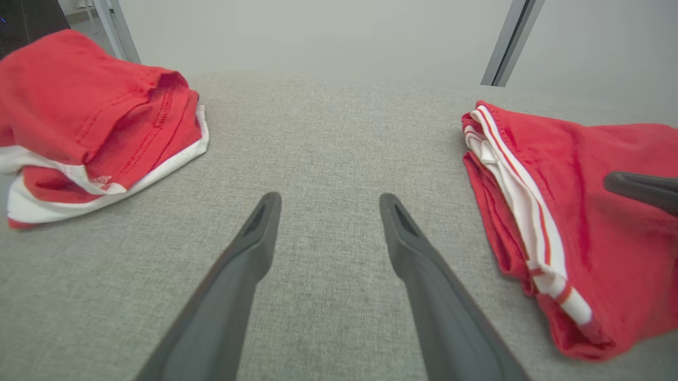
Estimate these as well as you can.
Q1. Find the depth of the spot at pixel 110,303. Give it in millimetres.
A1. Close to 139 millimetres.

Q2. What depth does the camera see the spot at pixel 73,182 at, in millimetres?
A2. It's roughly 168 millimetres from the lens.

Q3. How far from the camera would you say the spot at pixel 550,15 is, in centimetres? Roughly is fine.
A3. 56 centimetres from the camera.

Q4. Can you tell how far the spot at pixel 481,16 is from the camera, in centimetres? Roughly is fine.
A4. Approximately 58 centimetres.

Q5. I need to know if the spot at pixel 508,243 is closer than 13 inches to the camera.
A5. Yes.

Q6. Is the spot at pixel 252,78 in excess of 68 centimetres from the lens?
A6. No.

